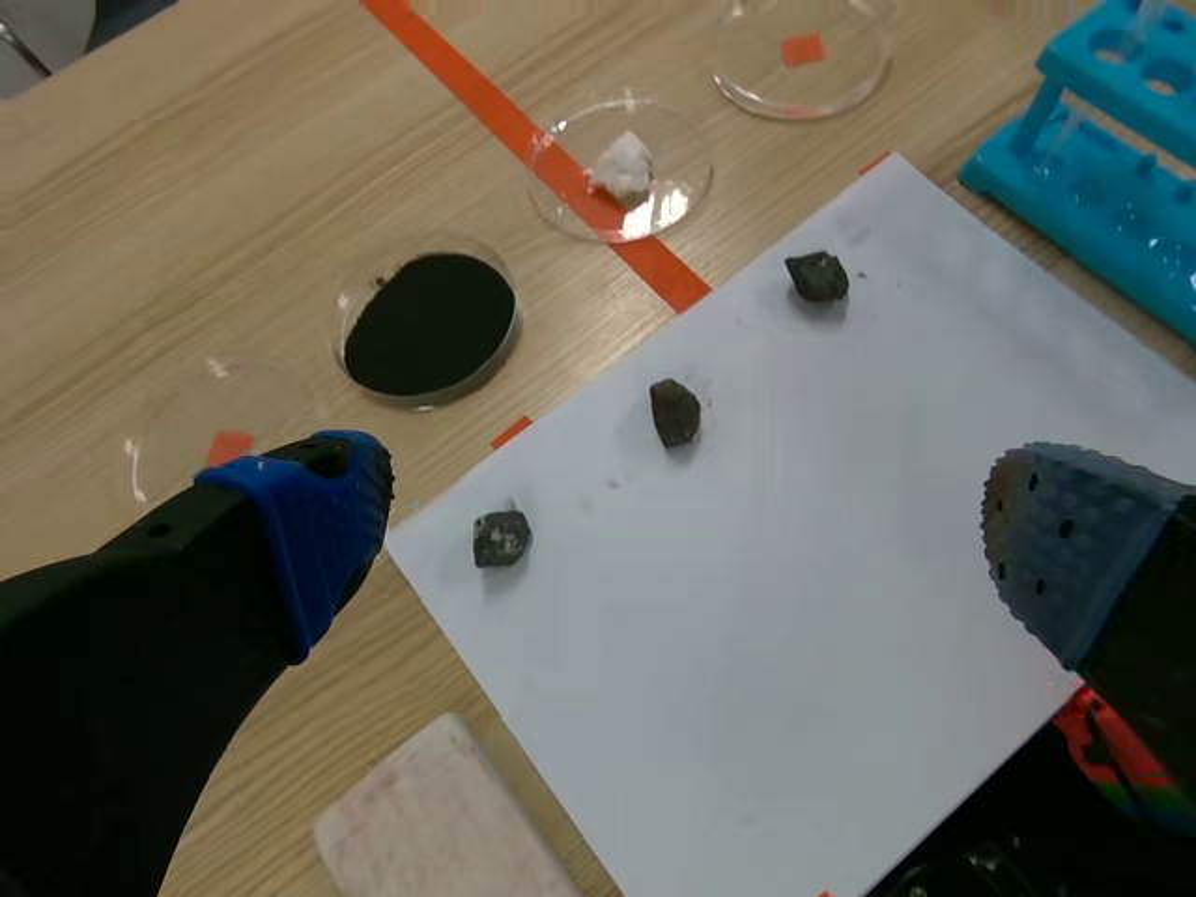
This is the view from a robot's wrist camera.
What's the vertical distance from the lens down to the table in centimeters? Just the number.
28.3
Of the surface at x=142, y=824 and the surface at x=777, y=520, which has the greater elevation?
surface at x=142, y=824
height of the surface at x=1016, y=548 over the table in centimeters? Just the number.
18.0
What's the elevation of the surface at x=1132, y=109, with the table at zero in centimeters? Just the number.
7.1
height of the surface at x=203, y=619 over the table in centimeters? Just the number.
21.0
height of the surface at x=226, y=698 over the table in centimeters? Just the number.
20.3
